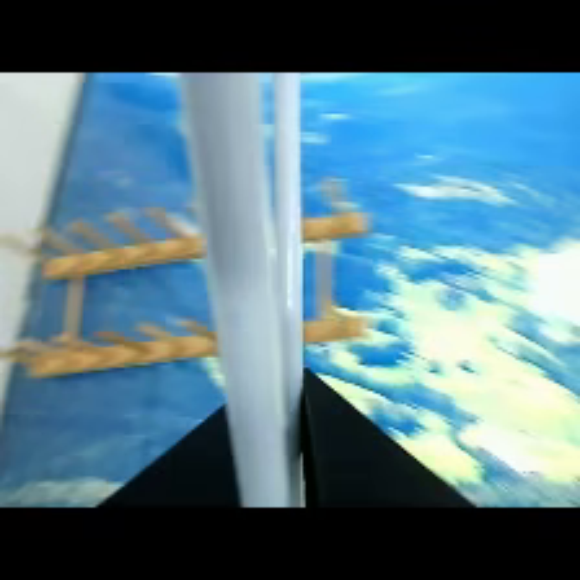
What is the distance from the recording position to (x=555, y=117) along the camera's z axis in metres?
0.53

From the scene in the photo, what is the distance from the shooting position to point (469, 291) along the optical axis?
509 millimetres

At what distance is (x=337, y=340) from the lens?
530 mm

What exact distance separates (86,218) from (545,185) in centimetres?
44.5

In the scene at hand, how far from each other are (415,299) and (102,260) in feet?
1.04

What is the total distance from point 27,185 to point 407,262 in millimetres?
429

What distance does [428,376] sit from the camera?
498mm

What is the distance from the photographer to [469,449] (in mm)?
473

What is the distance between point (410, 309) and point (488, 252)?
7.9 centimetres

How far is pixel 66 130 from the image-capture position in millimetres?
703

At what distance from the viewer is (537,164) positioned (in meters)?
0.52

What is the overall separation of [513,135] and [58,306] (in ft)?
1.52

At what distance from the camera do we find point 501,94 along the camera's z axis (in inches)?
21.77

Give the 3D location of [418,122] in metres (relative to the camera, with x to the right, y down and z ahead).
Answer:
(0.135, -0.163, 0.570)

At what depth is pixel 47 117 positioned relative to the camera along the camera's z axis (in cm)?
70.7

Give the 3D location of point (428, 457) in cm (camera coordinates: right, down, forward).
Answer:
(12.2, 12.1, 48.0)

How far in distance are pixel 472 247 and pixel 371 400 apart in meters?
0.15

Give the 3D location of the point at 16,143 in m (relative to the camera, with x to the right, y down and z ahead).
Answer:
(-0.287, -0.178, 0.704)
